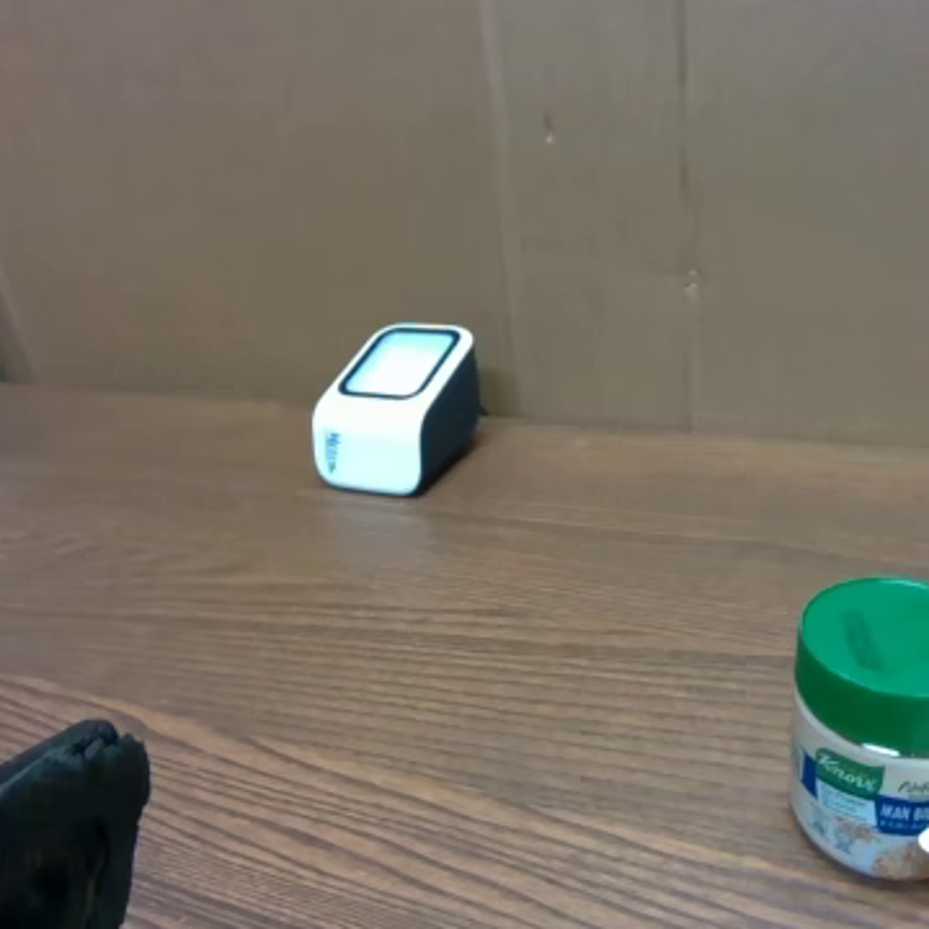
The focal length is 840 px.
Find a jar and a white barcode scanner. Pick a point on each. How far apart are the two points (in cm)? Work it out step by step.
Jar: at (899, 669), depth: about 26.1 cm
White barcode scanner: at (393, 421), depth: about 56.7 cm
Difference in the image plane: about 24.2 cm
Depth difference = 56.7 - 26.1 = 30.6 cm
Total distance = sqrt(difference in the image plane^2 + depth difference^2) = sqrt(24.2^2 + 30.6^2) = 39.0 cm
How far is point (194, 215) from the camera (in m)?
0.753
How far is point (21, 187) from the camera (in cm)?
82.3
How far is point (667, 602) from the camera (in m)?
0.446
